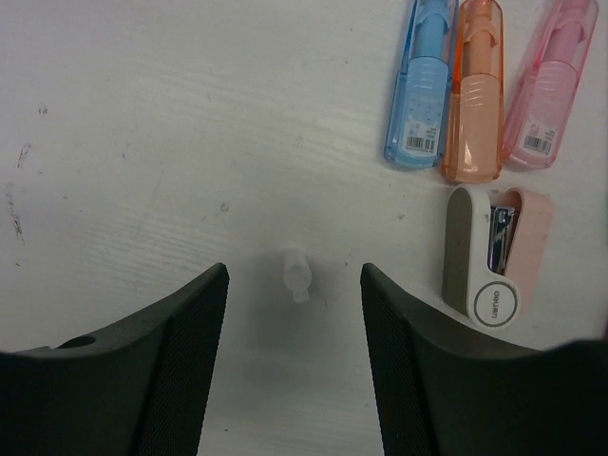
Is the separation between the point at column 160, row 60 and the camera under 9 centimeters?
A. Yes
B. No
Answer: B
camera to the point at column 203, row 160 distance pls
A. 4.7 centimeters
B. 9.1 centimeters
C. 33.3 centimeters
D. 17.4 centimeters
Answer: D
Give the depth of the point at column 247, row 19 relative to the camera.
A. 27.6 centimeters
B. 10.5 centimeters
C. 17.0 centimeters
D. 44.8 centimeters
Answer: C
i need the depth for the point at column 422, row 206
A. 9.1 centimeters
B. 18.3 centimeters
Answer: B
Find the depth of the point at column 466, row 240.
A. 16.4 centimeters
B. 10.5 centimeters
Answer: A
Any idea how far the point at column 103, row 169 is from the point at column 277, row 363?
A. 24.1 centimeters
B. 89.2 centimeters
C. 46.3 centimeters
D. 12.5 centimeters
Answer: D
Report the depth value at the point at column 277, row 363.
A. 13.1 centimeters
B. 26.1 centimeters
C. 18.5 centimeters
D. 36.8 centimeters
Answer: C
